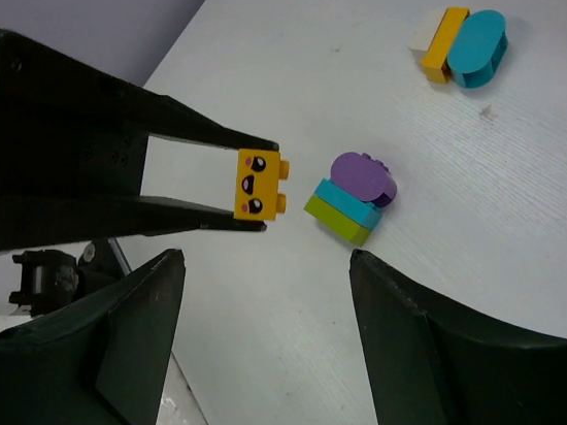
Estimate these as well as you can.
| sensor-to-spot at pixel 190,238 distance | 540 millimetres. |
| distance camera to the spot at pixel 9,306 | 445 millimetres. |
| direct distance the spot at pixel 420,115–the spot at pixel 541,89 | 104 millimetres. |
| sensor-to-spot at pixel 468,32 distance | 374 millimetres. |
| nearest pick (the spot at pixel 420,115, the spot at pixel 126,18) | The spot at pixel 420,115. |
